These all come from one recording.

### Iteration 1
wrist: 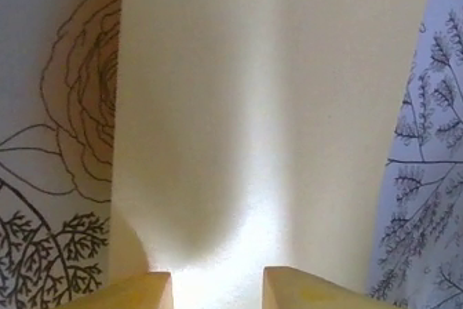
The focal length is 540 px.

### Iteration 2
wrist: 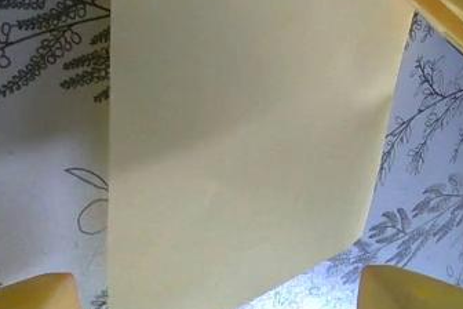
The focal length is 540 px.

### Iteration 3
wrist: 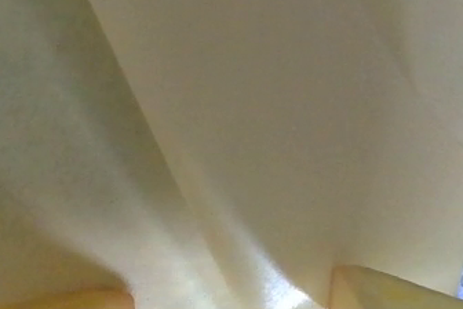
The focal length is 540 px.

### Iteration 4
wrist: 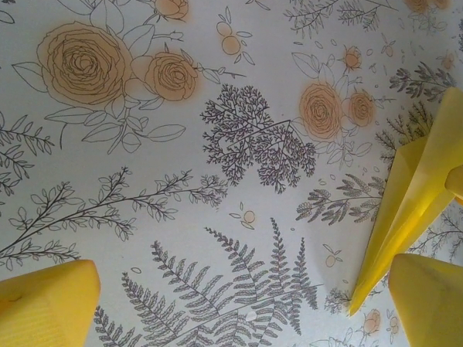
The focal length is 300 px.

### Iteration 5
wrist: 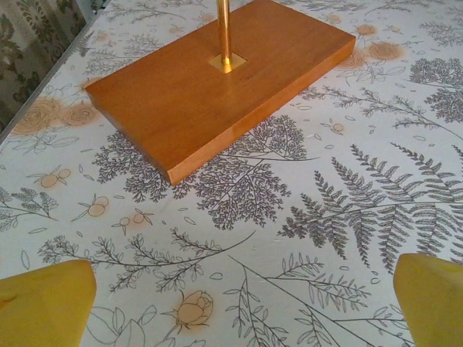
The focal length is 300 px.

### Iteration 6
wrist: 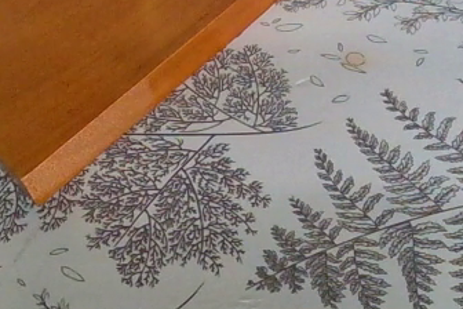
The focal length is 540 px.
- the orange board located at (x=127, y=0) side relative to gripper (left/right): left
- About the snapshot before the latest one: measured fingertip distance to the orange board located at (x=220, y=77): 18.6 cm
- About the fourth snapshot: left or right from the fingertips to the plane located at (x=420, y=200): right
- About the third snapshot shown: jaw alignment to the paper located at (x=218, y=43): left: 0.0 cm, then up: 4.7 cm
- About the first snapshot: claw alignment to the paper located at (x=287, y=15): right: 1.4 cm, then up: 3.9 cm
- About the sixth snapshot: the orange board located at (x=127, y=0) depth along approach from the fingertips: 15.1 cm
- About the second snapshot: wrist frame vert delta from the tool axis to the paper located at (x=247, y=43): up: 3.2 cm
